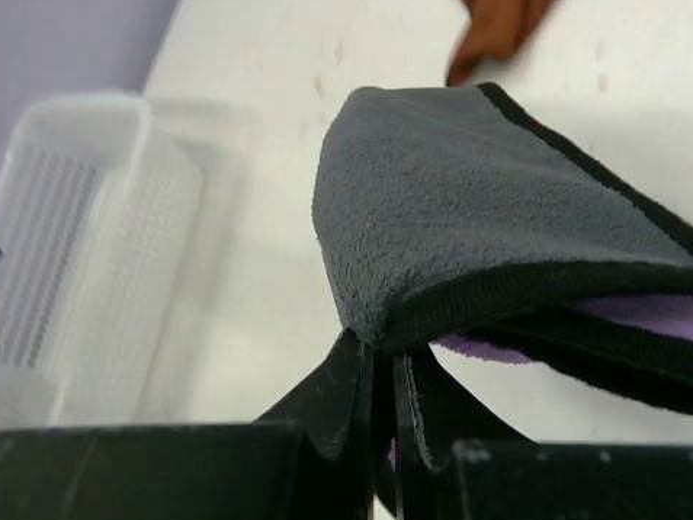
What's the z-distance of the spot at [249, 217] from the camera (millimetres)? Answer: 565 millimetres
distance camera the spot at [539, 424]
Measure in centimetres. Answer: 35 centimetres
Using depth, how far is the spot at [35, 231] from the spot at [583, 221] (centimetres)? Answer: 70 centimetres
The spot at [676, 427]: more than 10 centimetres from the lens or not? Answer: yes
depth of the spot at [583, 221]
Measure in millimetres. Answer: 132 millimetres
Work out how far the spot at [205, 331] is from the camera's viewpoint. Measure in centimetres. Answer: 56 centimetres
